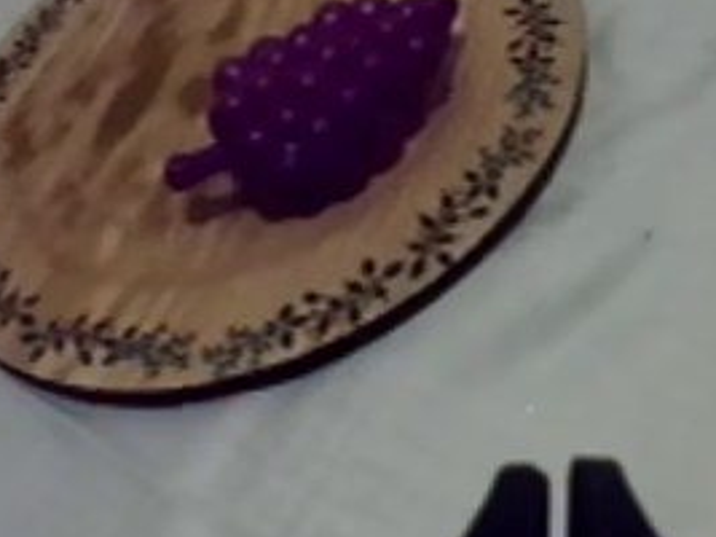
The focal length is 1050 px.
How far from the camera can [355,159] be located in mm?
384

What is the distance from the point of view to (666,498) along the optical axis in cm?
29.4

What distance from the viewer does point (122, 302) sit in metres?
0.387

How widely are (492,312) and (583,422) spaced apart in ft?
0.173

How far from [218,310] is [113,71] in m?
0.172

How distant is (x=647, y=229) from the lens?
0.354 metres

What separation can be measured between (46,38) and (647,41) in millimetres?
297

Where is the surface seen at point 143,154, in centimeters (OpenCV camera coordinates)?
(-9.3, -4.8, 44.2)

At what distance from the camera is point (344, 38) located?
0.385m

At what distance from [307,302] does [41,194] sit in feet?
0.505

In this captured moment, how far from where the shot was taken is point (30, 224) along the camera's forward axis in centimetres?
43.2

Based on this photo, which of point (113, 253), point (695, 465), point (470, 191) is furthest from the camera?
point (113, 253)

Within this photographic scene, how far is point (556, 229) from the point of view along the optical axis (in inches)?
14.31

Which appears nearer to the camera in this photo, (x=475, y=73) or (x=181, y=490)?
(x=181, y=490)

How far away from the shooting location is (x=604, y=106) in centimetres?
39.5

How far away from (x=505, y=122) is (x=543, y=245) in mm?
55

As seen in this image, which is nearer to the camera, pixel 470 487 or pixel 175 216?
pixel 470 487

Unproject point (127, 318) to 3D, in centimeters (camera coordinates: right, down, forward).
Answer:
(-8.6, 1.8, 38.1)

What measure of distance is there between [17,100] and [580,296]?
0.965 ft

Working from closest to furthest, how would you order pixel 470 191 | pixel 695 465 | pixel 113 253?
pixel 695 465 < pixel 470 191 < pixel 113 253

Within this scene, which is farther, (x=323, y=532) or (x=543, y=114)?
(x=543, y=114)

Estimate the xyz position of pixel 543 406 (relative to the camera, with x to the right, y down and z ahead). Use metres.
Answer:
(0.058, 0.044, 0.323)

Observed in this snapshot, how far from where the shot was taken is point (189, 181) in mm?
385
